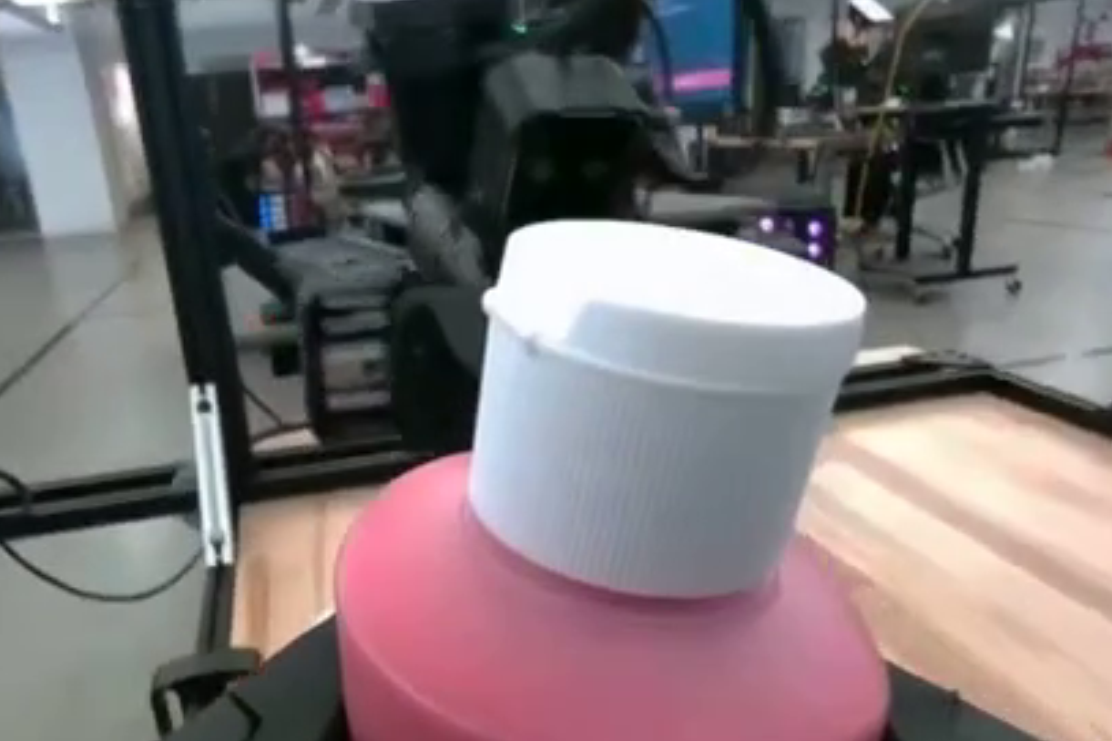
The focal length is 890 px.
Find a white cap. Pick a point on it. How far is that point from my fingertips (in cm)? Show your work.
Where the fingertips would meet: at (564, 624), depth ≈ 10.9 cm
White cap: at (676, 334), depth ≈ 5.6 cm
Forward = object depth - fingertip depth = 5.6 - 10.9 = -5.3 cm
Right of the fingertips ≈ 0.2 cm
Down from the fingertips ≈ -2.7 cm
Straight-line distance = √(forward² + right² + down²) = √((-5.3)² + 0.2² + (-2.7)²) = 6.0 cm
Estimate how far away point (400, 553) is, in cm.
7.3
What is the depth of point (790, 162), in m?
5.405
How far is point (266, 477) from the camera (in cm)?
76.2
